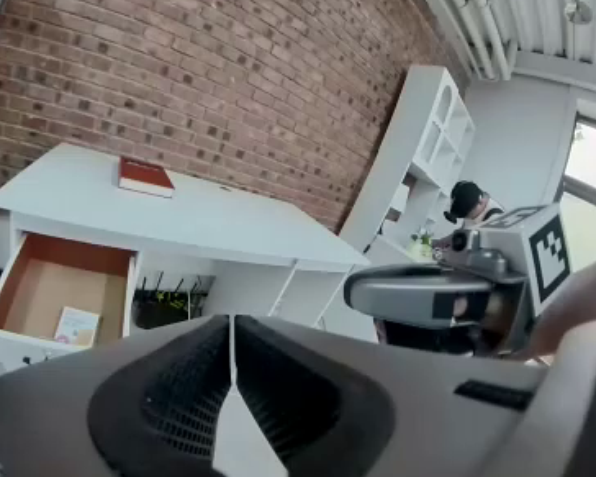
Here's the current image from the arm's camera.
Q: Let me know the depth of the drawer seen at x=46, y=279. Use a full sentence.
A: Seen from the camera, the drawer seen at x=46, y=279 lies at a depth of 431 mm.
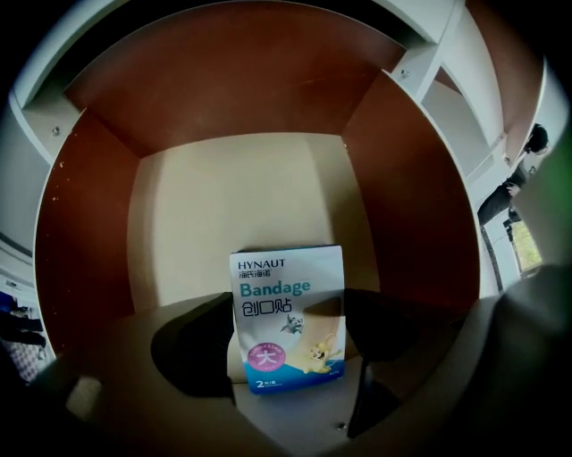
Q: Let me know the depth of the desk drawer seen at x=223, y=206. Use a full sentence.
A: Seen from the camera, the desk drawer seen at x=223, y=206 lies at a depth of 118 mm.
